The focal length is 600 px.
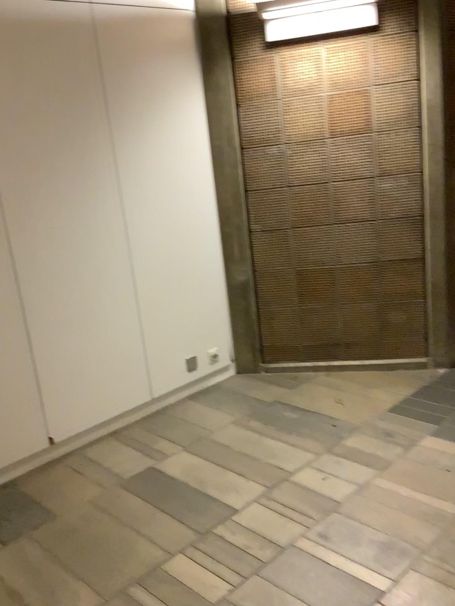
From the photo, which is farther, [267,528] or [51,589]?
[267,528]

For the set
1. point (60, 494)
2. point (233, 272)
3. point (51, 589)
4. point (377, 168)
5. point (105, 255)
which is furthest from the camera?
point (233, 272)

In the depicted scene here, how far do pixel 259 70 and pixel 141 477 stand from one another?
2348 millimetres

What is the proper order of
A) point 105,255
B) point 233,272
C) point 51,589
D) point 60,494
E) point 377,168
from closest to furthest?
point 51,589 → point 60,494 → point 105,255 → point 377,168 → point 233,272

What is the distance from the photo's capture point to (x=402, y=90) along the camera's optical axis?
11.0 ft

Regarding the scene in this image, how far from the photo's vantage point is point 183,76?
11.3 ft

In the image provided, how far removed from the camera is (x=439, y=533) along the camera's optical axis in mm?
2247

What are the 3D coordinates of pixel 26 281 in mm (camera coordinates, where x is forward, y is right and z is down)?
(2892, -981, -107)

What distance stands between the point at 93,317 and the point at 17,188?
775 millimetres

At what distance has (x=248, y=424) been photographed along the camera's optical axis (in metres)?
3.29

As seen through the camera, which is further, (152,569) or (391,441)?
(391,441)

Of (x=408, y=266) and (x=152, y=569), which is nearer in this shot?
(x=152, y=569)

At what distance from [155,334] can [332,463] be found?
127 cm

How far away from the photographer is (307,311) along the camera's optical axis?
3807 millimetres

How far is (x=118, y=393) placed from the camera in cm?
335

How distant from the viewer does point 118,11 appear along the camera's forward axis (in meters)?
3.03

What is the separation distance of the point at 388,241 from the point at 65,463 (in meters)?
2.22

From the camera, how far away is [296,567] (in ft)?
7.02

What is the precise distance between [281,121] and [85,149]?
119cm

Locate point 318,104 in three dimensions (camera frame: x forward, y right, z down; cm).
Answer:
(346, 53, -115)

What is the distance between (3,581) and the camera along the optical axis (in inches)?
87.5

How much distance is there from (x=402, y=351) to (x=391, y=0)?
2.02 metres

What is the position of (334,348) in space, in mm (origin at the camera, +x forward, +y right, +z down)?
(3833, 686, 290)
